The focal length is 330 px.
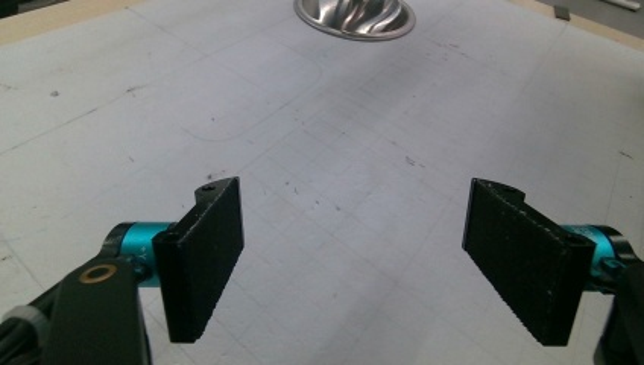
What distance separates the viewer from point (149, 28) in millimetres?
341

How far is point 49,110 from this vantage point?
25.1 cm

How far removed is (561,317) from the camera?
0.07 meters

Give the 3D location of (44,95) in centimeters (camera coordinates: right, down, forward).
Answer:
(-22.1, -6.9, 26.2)

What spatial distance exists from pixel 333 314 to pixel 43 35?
1.213 ft

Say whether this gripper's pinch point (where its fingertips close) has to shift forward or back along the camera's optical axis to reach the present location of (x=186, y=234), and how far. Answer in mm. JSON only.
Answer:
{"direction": "back", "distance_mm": 43}

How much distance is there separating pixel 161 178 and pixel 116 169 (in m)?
0.03

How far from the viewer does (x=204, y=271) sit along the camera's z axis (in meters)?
0.08

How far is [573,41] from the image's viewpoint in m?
0.42

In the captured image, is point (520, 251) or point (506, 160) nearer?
point (520, 251)

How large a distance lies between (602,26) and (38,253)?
2.369ft

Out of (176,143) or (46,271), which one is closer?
(46,271)

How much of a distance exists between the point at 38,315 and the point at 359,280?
0.15 m

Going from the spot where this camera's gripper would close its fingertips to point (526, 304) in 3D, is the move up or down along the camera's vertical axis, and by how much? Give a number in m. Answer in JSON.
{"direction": "down", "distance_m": 0.022}

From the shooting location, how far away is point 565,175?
0.866ft

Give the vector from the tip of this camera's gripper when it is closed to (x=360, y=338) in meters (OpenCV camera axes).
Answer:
(0.010, 0.075, 0.059)

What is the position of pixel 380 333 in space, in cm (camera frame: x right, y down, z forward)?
(3.2, 8.1, 17.4)

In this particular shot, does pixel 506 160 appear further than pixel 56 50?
No

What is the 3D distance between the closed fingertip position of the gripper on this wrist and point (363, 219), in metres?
0.11

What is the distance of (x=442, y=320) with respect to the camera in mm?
181

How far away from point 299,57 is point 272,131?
0.376ft

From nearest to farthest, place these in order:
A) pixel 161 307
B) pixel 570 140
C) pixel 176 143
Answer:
pixel 161 307, pixel 176 143, pixel 570 140

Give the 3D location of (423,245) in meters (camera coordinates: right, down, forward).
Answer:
(0.065, 0.041, 0.210)

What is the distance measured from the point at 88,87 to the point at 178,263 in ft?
0.92

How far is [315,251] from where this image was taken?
0.655ft

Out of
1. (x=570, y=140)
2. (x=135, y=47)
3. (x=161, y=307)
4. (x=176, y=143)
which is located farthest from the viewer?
(x=135, y=47)

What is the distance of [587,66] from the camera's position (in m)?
0.38
